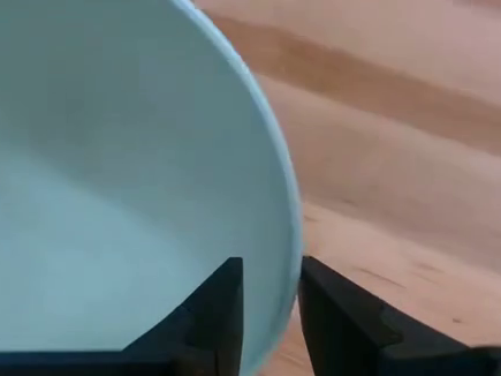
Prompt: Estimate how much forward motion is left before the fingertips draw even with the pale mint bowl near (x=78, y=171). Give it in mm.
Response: About 51mm along the axis.

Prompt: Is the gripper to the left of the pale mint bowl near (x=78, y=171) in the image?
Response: no

